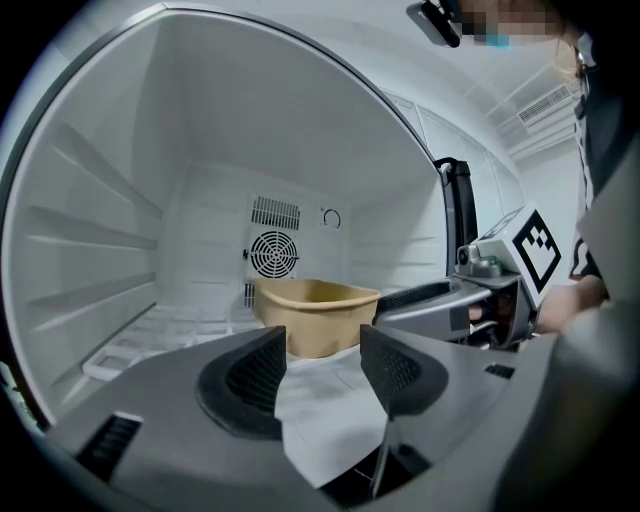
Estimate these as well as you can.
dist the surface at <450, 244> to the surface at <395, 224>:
10.1 cm
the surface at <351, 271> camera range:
33.9 cm
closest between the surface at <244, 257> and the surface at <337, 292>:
the surface at <337, 292>
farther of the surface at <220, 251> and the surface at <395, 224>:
the surface at <395, 224>
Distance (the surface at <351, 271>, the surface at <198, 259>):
29.5 cm
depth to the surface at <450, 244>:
19.2 cm
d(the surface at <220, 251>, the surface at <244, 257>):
3.9 cm
